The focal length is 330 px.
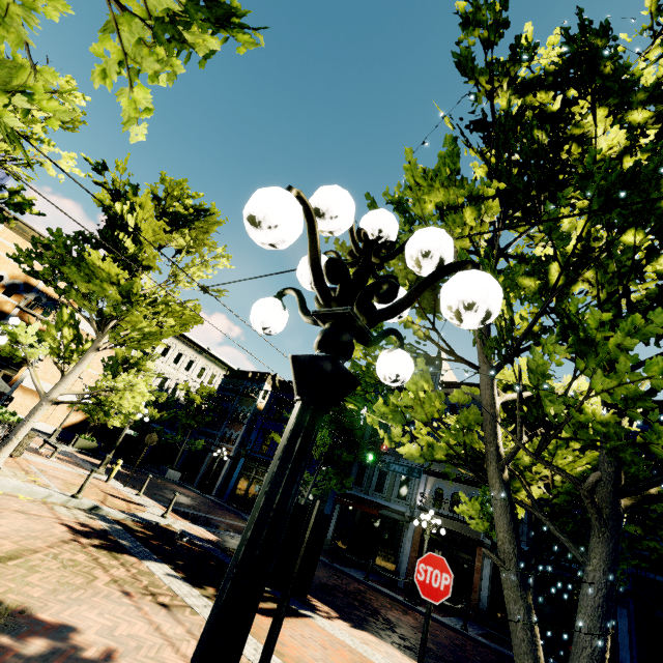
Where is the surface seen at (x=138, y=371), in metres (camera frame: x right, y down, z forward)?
(-15.13, 3.12, 25.95)

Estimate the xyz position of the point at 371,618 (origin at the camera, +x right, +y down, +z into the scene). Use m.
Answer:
(1.16, 8.35, 9.63)

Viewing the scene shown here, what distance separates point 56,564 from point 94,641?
2.34m

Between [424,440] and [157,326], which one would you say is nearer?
[424,440]

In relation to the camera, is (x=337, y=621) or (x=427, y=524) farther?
(x=427, y=524)

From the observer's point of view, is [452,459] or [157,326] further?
[157,326]

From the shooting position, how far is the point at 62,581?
4.99m

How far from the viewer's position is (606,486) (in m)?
3.26

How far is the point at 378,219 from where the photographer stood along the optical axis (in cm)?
195

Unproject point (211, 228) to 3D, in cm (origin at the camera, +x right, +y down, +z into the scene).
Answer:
(-438, -377, 1214)

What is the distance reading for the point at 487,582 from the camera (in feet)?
52.5

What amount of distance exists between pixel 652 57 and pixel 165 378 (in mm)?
39660

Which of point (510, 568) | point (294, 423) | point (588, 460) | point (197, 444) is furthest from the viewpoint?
point (197, 444)

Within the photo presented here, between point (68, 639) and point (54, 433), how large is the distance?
907 inches

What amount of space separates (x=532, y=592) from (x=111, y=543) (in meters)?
14.6

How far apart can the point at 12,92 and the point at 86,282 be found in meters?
11.2

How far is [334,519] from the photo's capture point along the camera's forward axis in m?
21.9

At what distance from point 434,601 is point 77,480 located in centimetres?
1396

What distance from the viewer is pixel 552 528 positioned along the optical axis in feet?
11.0

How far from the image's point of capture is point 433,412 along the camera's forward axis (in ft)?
12.8

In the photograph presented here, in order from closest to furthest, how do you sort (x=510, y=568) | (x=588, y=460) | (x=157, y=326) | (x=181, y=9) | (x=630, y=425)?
(x=181, y=9) → (x=510, y=568) → (x=588, y=460) → (x=157, y=326) → (x=630, y=425)

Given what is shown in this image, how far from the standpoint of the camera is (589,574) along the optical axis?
9.82ft

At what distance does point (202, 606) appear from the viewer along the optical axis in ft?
19.7
